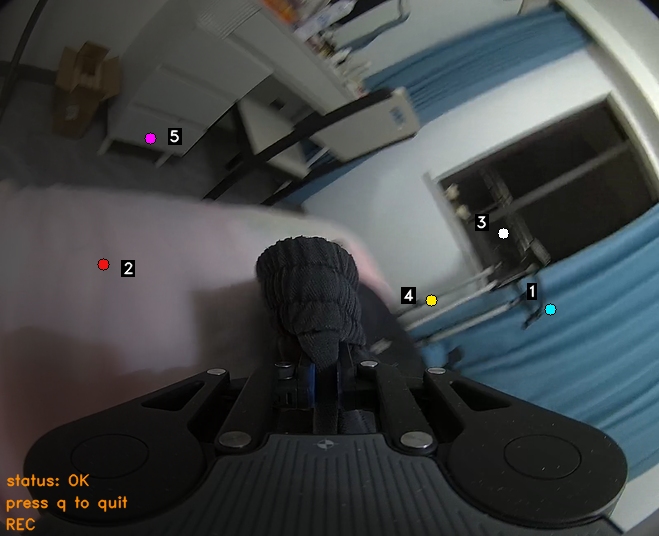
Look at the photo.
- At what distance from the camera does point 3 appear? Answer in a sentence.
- I'd estimate 59.9 inches.
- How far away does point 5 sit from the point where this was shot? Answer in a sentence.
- Its depth is about 34.5 inches.
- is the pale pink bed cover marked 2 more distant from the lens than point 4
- no
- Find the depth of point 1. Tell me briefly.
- 49.8 inches from the camera.
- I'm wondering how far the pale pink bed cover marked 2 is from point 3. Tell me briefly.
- Best guess: 70.4 inches.
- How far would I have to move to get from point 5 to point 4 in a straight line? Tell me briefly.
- roughly 53.7 inches
